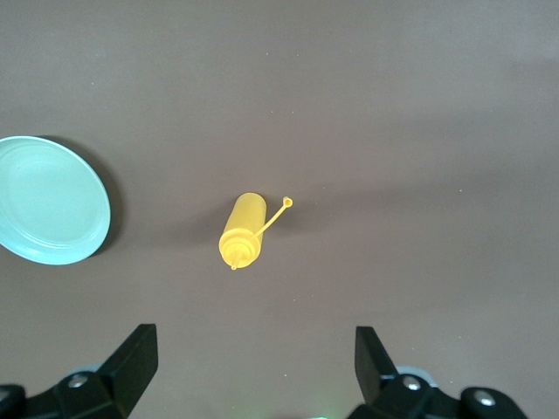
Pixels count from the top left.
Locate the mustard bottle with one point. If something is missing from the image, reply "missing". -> (242, 230)
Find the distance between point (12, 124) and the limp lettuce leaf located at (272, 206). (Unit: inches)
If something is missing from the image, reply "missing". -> missing
